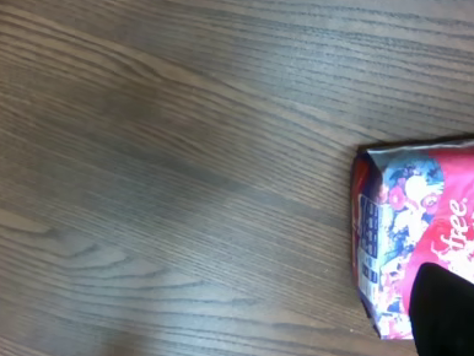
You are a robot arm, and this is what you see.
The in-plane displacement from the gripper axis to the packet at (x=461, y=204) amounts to 0.168 metres right and 0.070 metres down.
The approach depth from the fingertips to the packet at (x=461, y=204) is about 0.136 metres.
